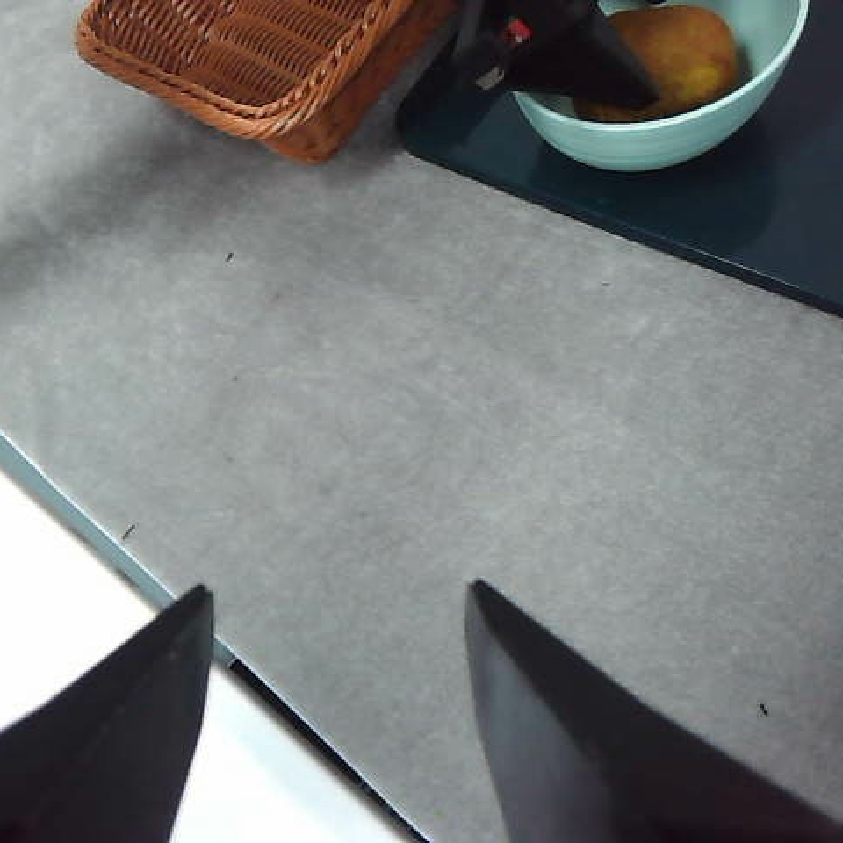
Which gripper-frame move puts the fingers right at the fruit at 671,62, in mm?
Right: 140 millimeters / up: 91 millimeters / forward: 260 millimeters.
The gripper needs to line up with the bowl at 671,132; what side-to-side move does that take, in mm?
Right: 130 millimeters.
Robot, how far forward along the gripper's pointing direction is the bowl at 671,132 from your fingertips, in mm?
About 224 millimeters.
